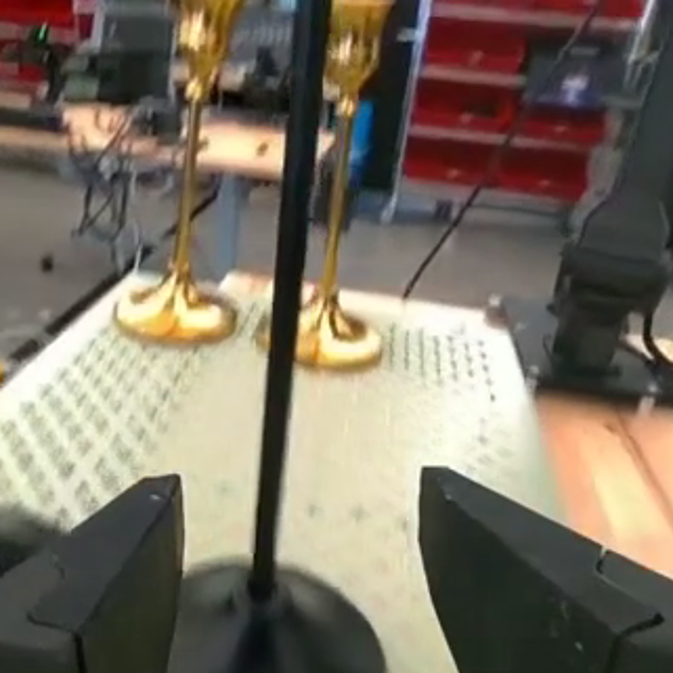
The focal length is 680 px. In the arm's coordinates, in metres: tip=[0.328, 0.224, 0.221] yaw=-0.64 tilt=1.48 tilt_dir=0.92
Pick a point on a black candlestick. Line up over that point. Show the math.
Black candlestick: pixel (277, 669)
Spot straight below the gripper: below the picture
Gap right in the picture ≈ -0.001 m
Gap up in the picture ≈ 0.021 m
Picture right, in the arm's axes = (cos(yaw), sin(yaw)) = (cos(-0.64), sin(-0.64)) = (0.802, -0.597)
Picture up, in the arm's axes = (-sin(yaw), cos(yaw)) = (0.597, 0.802)
Move = gap right · picture right + gap up · picture up = -0.001 · (0.802, -0.597) + 0.021 · (0.597, 0.802) = (0.012, 0.017) m
Target = tip + move = (0.328, 0.224) + (0.012, 0.017) = (0.340, 0.241) m
Length of the move = √(0.012² + 0.017²) = 0.021 m
Lined up already (within 0.02 m)? 0.021 ≥ 0.02, so no
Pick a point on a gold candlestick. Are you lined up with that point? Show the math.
Gold candlestick: pixel (170, 313)
Spot straight below the gripper: below the picture
Gap right in the picture ≈ -0.046 m
Gap up in the picture ≈ 0.239 m
Picture right, in the arm's axes = (cos(yaw), sin(yaw)) = (cos(-0.64), sin(-0.64)) = (0.802, -0.597)
Picture up, in the arm's axes = (-sin(yaw), cos(yaw)) = (0.597, 0.802)
Move = gap right · picture right + gap up · picture up = -0.046 · (0.802, -0.597) + 0.239 · (0.597, 0.802) = (0.106, 0.219) m
Target = tip + move = (0.328, 0.224) + (0.106, 0.219) = (0.434, 0.443) m
Length of the move = √(0.106² + 0.219²) = 0.243 m
Lined up (within 0.02 m)? 0.243 ≥ 0.02, so no
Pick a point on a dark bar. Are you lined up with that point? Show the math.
Dark bar: pixel (288, 292)
Spot straight below the gripper: below the picture
Gap right in the picture ≈ -0.002 m
Gap up in the picture ≈ 0.035 m
Picture right, in the arm's axes = (cos(yaw), sin(yaw)) = (cos(-0.64), sin(-0.64)) = (0.802, -0.597)
Picture up, in the arm's axes = (-sin(yaw), cos(yaw)) = (0.597, 0.802)
Move = gap right · picture right + gap up · picture up = -0.002 · (0.802, -0.597) + 0.035 · (0.597, 0.802) = (0.019, 0.029) m
Target = tip + move = (0.328, 0.224) + (0.019, 0.029) = (0.347, 0.253) m
Length of the move = √(0.019² + 0.029²) = 0.035 m
Lined up (within 0.02 m)? 0.035 ≥ 0.02, so no
